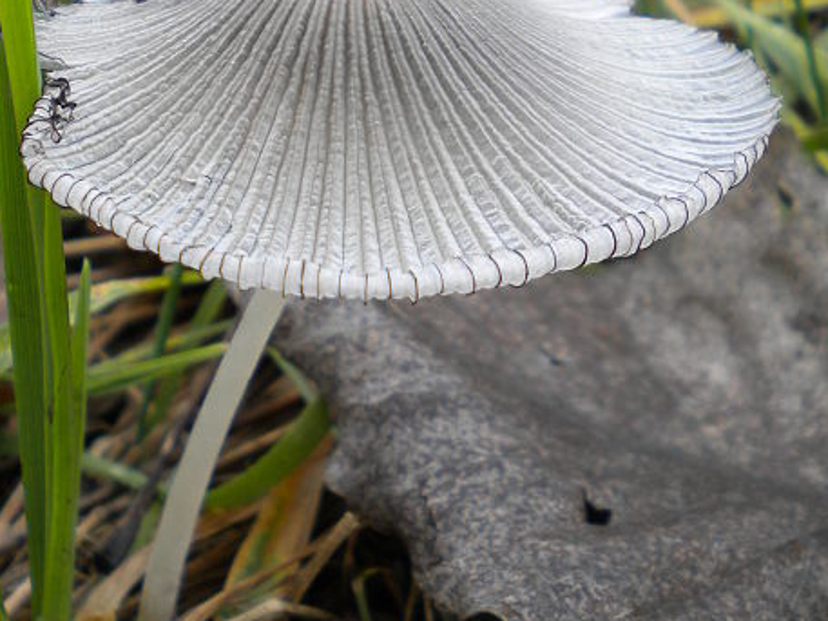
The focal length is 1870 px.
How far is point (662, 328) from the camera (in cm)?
14.9
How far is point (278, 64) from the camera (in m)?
0.11
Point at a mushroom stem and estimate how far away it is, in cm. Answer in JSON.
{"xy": [203, 460], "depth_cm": 11.9}
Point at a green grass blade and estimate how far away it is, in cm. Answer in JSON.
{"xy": [66, 477], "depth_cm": 11.3}
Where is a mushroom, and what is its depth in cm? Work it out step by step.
Location: (370, 125)
Opposite edges: (22, 147), (772, 104)
Apparent span = sqrt((772 - 22)^2 + (147 - 104)^2) = 751 px
Physical span: about 4.5 cm
Distance from the camera = focal length * physical span / apparent span = 1870 * 4.5 / 751 = 11.2 cm
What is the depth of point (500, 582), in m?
0.12
